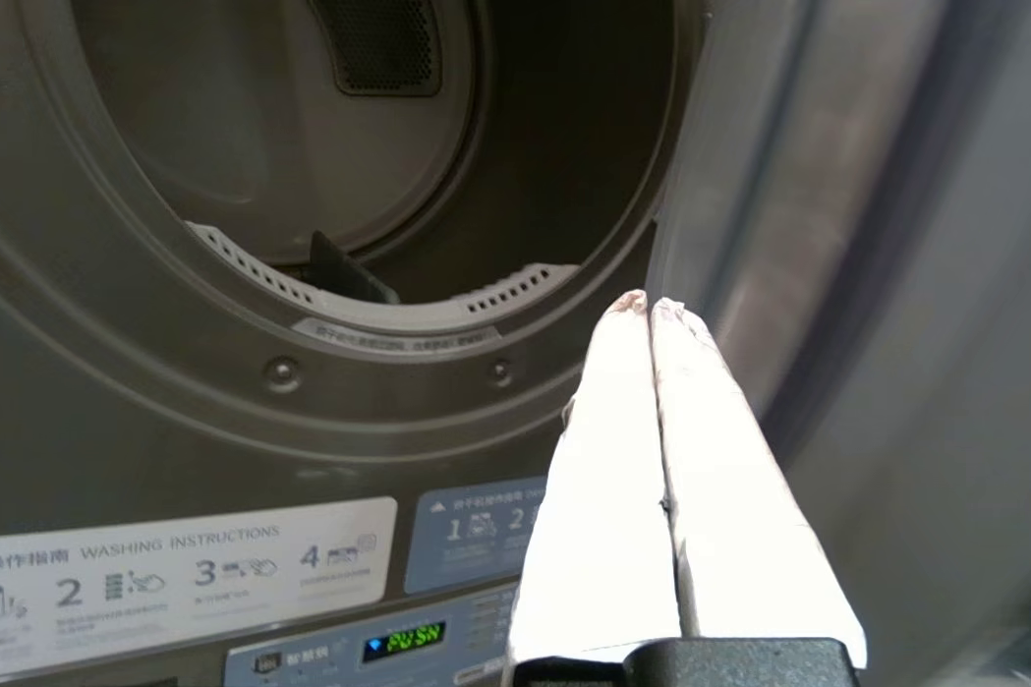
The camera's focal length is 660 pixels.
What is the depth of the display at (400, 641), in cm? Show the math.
Actual span ≈ 6.7 cm
Endpoints: (363, 652), (445, 629)
Span in pixels = √((445 - 363)² + (652 - 629)²) = 85 px
Depth = focal length × actual span / span in pixels = 660 × 6.7 / 85 = 52.0 cm
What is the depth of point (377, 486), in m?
0.467
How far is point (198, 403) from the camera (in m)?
0.385
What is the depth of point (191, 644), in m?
0.430
